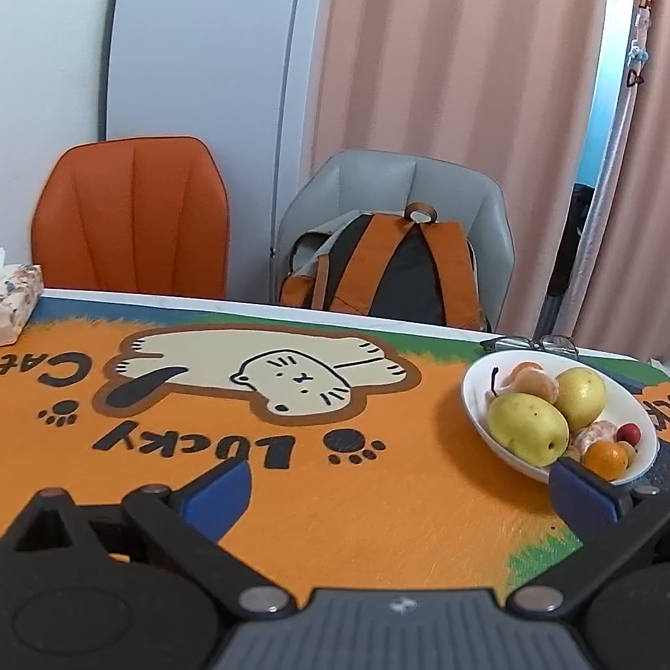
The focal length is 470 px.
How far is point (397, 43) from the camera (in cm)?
128.7
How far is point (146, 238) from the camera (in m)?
0.960
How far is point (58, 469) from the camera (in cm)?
30.6
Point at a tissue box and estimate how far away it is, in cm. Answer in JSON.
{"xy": [1, 312], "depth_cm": 40.2}
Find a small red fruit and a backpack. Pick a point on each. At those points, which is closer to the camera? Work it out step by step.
Small red fruit: at (628, 431), depth: about 42.0 cm
Backpack: at (369, 264), depth: about 82.4 cm
Compare the depths: 42.0 < 82.4
Closer to the camera: small red fruit
